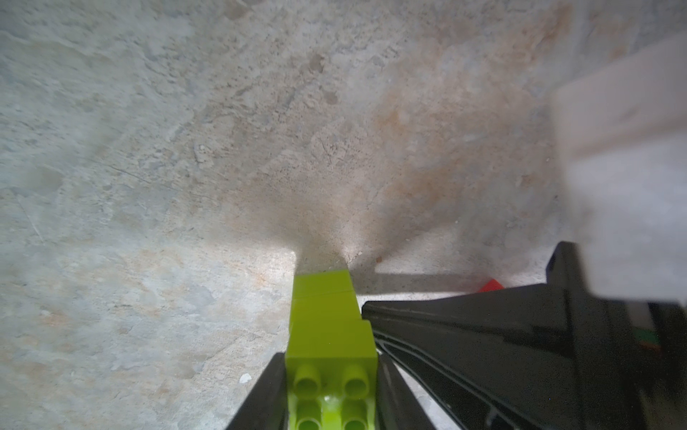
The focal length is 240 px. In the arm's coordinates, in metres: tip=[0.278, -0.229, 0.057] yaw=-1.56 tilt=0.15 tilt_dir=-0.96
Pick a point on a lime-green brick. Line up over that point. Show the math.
Lime-green brick: at (330, 351)
Going straight down, the gripper lands at: (334, 362)
Error right in the picture ≈ -0.003 m
Error up in the picture ≈ 0.013 m
Picture right, in the arm's axes = (cos(yaw), sin(yaw)) = (cos(-1.56), sin(-1.56)) = (0.011, -1.000)
Picture up, in the arm's axes = (-sin(yaw), cos(yaw)) = (1.000, 0.011)
Move = error right * picture right + error up * picture up = -0.003 * (0.011, -1.000) + 0.013 * (1.000, 0.011) = (0.013, 0.003) m
Goal = tip + move = (0.278, -0.229) + (0.013, 0.003) = (0.291, -0.226) m
Length of the move = sqrt(0.013^2 + 0.003^2) = 0.013 m
Lined up before the move (within 0.02 m)? 0.013 < 0.02, so yes
